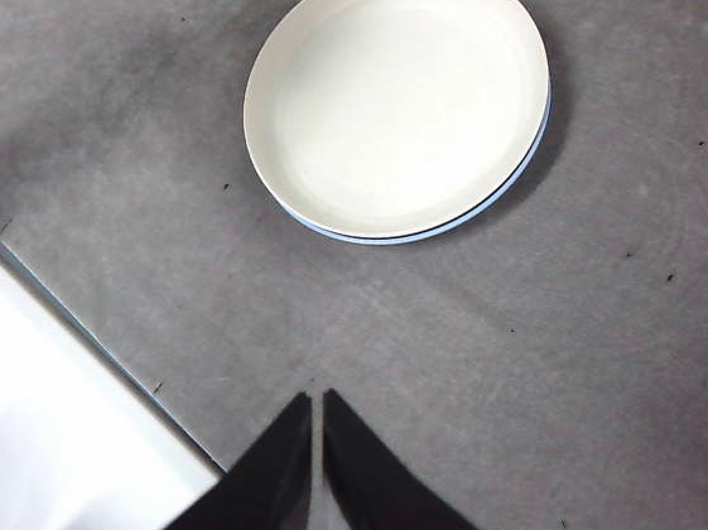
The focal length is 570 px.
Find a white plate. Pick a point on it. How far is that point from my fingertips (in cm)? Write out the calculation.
Where the fingertips would meet: pixel (318, 410), depth ≈ 12.3 cm
White plate: pixel (398, 91), depth ≈ 40.8 cm
Forward = object depth − fingertip depth = 40.8 − 12.3 = 28.5 cm
Right of the fingertips ≈ 5.9 cm
Down from the fingertips ≈ -16.0 cm
Total distance = √(forward² + right² + down²) = √(28.5² + 5.9² + (-16.0)²) = 33.2 cm
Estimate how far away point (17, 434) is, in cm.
42.0
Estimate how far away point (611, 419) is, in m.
0.308
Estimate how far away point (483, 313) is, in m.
0.346
